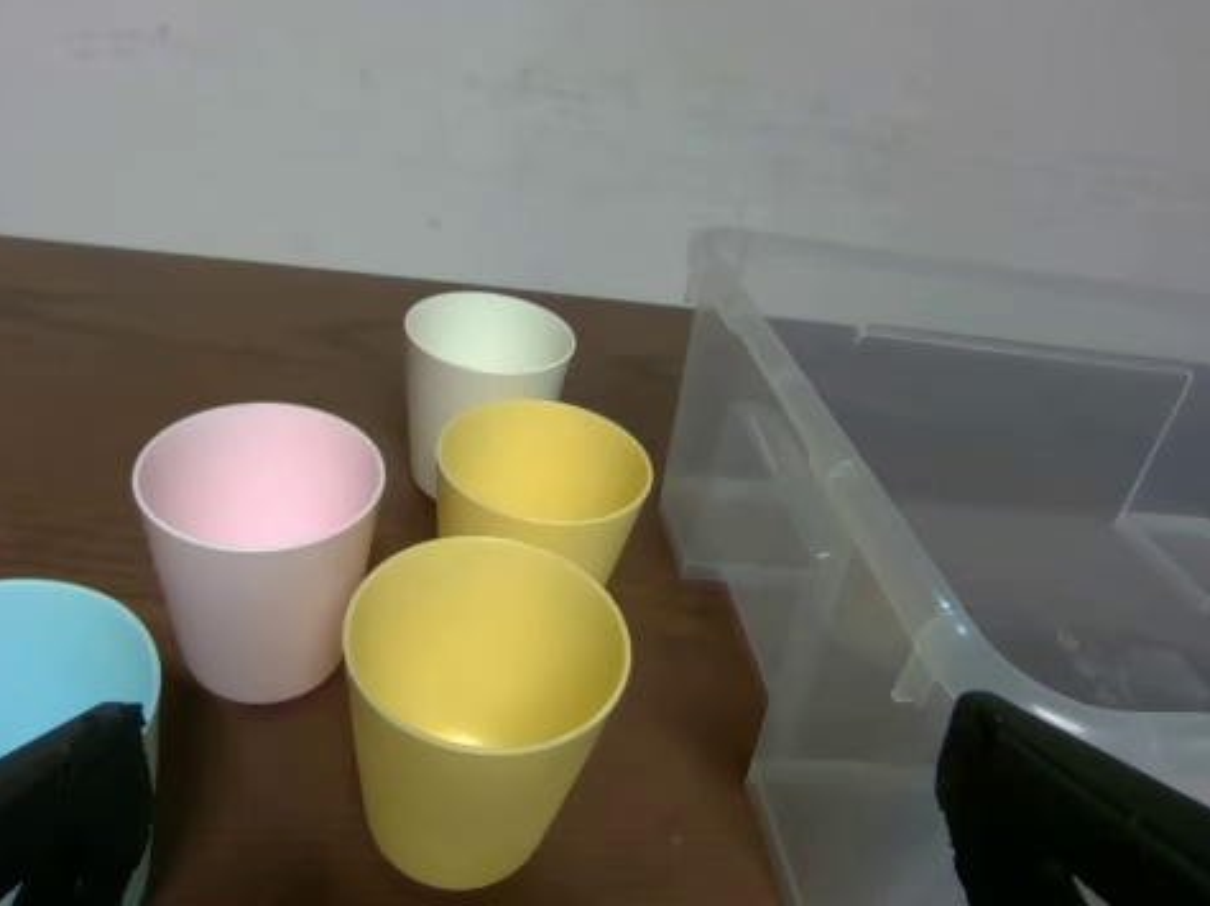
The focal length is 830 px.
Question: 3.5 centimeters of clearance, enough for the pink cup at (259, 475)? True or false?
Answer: false

